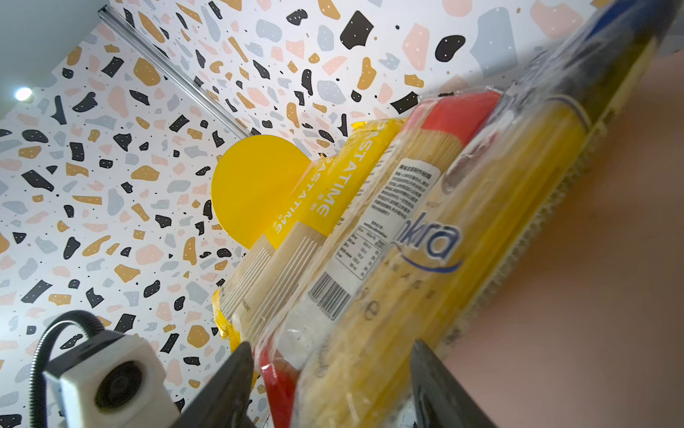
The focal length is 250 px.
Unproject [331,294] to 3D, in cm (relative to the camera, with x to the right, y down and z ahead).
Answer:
(-0.8, 5.2, 17.6)

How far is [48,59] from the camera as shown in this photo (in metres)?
0.537

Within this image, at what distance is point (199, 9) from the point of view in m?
0.464

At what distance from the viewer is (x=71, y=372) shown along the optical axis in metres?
0.111

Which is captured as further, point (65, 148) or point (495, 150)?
point (65, 148)

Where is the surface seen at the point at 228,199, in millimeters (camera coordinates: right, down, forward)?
(-195, -23, 423)

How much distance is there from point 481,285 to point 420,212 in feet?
0.157

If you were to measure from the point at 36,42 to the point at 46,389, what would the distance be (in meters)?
0.740

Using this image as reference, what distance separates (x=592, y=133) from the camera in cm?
11.3

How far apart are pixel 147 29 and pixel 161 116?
0.629 feet

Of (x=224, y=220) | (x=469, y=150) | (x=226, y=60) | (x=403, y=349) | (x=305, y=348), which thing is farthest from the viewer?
(x=226, y=60)

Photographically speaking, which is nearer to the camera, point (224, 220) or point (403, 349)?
point (403, 349)

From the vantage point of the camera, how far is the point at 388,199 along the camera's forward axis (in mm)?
193

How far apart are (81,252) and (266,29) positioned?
674mm

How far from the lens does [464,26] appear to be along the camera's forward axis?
0.286 metres

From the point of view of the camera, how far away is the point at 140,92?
65.0 centimetres

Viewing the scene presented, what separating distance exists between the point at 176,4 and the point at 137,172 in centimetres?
40.5

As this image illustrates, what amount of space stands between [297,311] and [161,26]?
717 millimetres

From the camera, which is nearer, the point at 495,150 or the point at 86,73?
the point at 495,150

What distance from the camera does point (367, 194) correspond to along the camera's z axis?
0.690ft

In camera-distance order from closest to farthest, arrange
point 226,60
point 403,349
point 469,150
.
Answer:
point 403,349, point 469,150, point 226,60

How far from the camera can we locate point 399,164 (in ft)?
0.669

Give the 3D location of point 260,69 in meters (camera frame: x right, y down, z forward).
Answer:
(-0.173, -0.284, 0.519)
